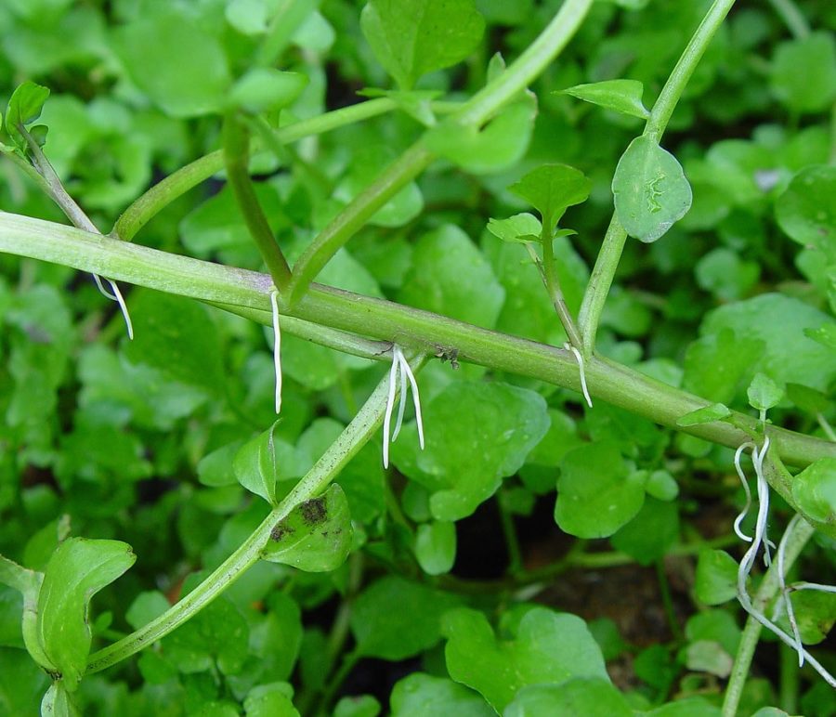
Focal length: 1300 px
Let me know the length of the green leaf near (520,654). 2.7 centimeters
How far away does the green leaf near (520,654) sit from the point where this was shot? 23.0 centimeters
